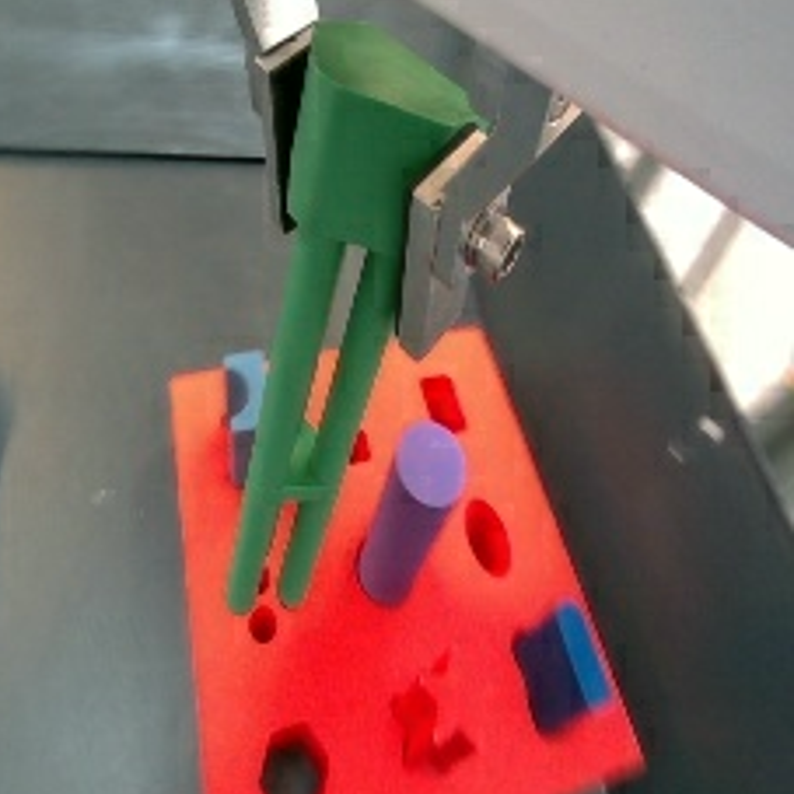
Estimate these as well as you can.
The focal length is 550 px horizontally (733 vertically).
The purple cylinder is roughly 3.1 cm across.
